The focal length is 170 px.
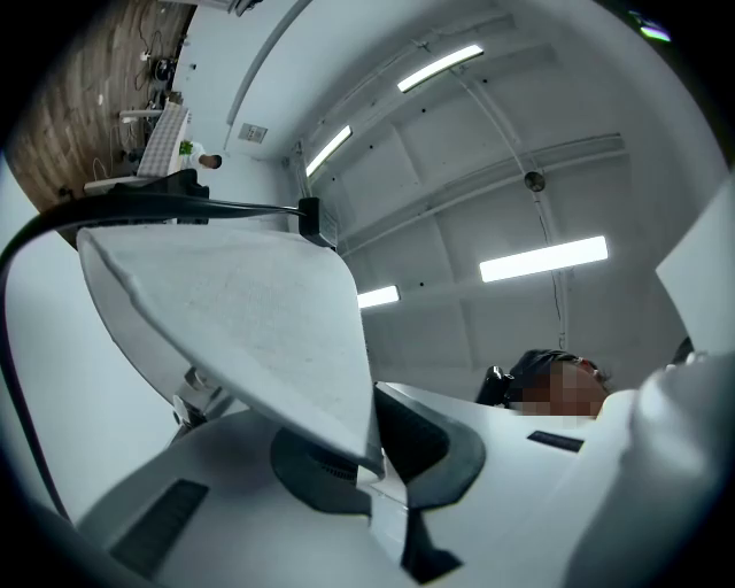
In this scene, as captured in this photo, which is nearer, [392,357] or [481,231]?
[481,231]

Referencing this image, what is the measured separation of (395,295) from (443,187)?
1.630 m

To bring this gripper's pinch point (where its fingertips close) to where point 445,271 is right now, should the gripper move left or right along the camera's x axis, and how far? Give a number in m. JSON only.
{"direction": "right", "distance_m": 1.111}

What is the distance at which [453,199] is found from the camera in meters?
2.036

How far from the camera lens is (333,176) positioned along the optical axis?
3.170m

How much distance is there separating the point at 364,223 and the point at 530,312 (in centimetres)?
286.8

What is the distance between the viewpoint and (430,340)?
281.6 centimetres

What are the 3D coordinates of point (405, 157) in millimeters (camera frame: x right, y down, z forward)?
(578, -2141, 2251)

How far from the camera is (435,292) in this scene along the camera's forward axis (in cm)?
257.4

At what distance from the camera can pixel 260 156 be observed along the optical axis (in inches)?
123.39

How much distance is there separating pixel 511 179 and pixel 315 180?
3.699m

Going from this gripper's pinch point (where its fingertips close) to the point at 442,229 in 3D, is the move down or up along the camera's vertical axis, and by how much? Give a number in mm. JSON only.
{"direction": "up", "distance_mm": 1006}

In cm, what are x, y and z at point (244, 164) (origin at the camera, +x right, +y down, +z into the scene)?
(-283.3, -297.8, 287.6)

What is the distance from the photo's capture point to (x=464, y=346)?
8.058 feet

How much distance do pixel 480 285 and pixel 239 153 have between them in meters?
5.573

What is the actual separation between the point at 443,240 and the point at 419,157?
132.8 centimetres

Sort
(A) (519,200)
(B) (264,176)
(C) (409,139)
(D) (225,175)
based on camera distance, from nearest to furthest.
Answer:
(A) (519,200) < (C) (409,139) < (D) (225,175) < (B) (264,176)

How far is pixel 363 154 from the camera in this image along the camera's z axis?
2648 mm

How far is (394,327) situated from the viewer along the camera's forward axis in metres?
3.221

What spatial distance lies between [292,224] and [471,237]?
3379 millimetres

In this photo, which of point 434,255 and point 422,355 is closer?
point 434,255

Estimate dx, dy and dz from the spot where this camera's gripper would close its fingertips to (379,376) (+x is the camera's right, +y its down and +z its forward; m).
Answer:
(0.235, 1.761, 3.568)

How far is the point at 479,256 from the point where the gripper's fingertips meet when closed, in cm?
251.2

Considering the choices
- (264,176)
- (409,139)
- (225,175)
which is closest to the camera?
(409,139)

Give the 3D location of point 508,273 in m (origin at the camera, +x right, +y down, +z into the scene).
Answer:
(1.226, -0.190, 1.281)

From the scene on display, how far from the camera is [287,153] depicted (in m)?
3.367
